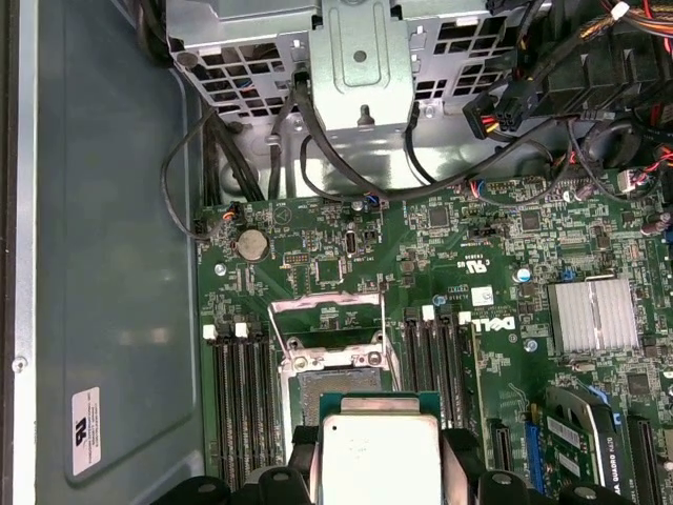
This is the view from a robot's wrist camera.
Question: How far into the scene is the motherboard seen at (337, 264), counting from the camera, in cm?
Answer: 27.3cm

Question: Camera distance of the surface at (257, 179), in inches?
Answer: 11.8in

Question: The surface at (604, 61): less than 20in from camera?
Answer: Yes

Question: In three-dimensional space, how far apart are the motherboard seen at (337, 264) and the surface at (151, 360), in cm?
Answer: 12.3cm

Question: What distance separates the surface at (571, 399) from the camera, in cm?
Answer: 20.5cm

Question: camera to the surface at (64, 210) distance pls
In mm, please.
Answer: 156mm

